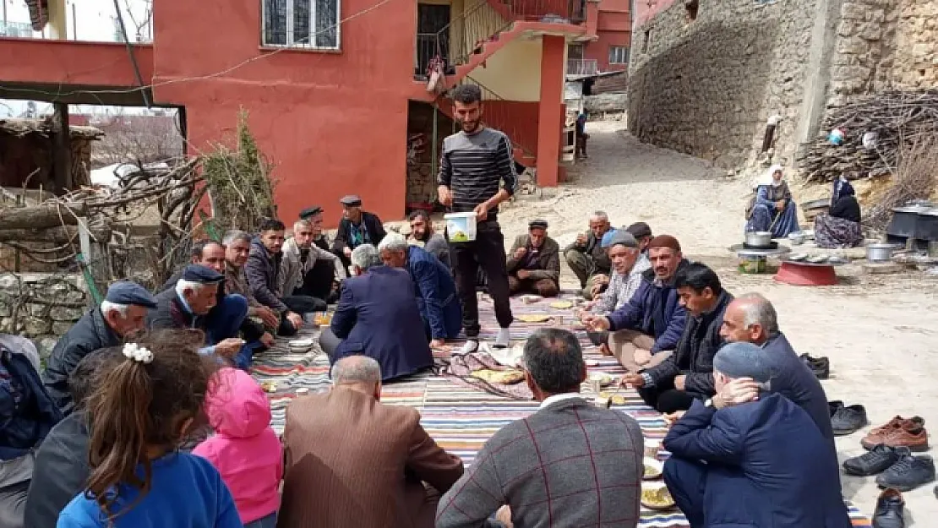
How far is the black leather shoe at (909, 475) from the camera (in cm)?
385.2
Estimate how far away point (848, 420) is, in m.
4.61
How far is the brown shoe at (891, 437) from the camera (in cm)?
421.5
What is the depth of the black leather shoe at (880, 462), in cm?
399.8
